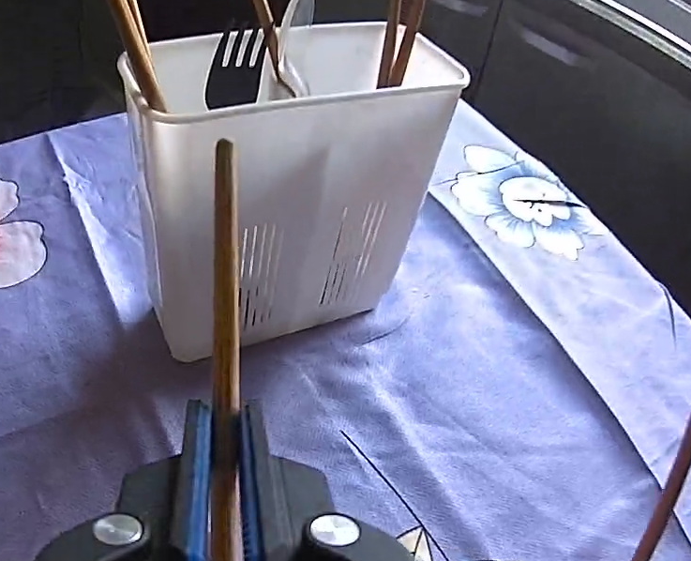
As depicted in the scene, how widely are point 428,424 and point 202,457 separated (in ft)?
0.74

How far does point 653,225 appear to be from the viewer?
2.492ft

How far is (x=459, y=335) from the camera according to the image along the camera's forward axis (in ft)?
1.16

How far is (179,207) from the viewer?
216 mm

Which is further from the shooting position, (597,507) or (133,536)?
(597,507)

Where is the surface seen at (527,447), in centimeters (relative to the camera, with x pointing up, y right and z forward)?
(-9.3, 10.6, 30.8)

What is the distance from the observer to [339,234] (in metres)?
0.28

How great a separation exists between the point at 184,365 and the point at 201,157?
5.49 inches

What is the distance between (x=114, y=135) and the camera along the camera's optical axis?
42.5cm

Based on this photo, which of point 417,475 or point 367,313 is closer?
point 417,475

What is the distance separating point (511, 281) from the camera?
396 millimetres

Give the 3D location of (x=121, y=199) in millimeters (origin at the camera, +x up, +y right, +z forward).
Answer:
(57, -154, 377)

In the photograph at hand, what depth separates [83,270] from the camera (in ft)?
1.08

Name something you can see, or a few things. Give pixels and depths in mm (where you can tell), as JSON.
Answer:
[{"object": "wooden chopstick", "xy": [223, 319]}, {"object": "black fork", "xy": [234, 66], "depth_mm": 243}, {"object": "purple flowered worktop", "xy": [3, 403], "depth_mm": 258}, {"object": "pale spoon", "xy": [295, 23], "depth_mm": 244}]

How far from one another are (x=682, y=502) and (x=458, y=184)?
11.59 inches

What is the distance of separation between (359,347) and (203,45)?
0.19m

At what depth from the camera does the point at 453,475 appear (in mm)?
289

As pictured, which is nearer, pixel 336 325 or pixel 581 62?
pixel 336 325
